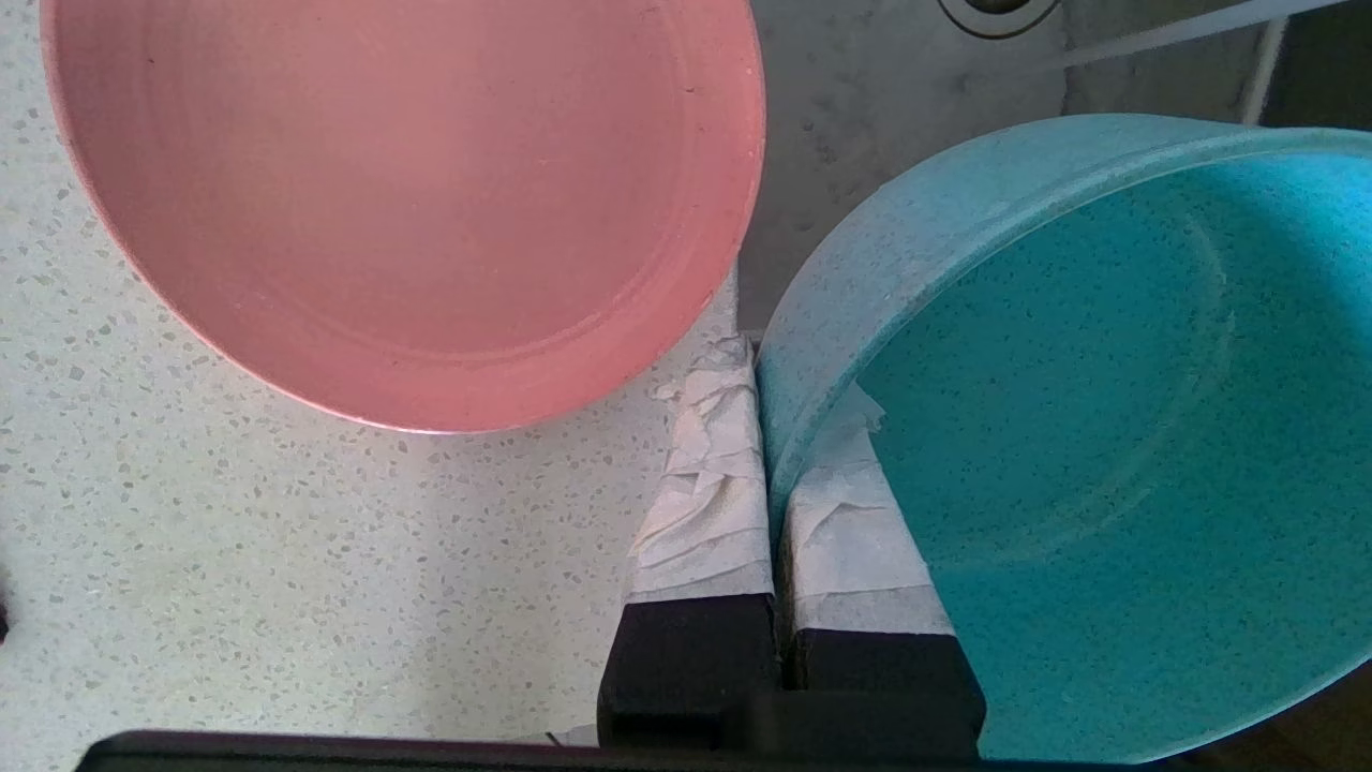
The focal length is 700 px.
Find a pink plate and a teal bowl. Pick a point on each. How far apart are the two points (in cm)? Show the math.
Pink plate: at (421, 189), depth ≈ 23.5 cm
Teal bowl: at (1088, 296), depth ≈ 15.1 cm
Gap in the image plane ≈ 18.4 cm
Depth gap = 23.5 − 15.1 = 8.4 cm
Total distance = √(gap in the image plane² + depth gap²) = √(18.4² + 8.4²) = 20.2 cm
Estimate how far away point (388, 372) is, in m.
0.24
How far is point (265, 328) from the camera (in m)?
0.23
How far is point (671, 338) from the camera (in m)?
0.25
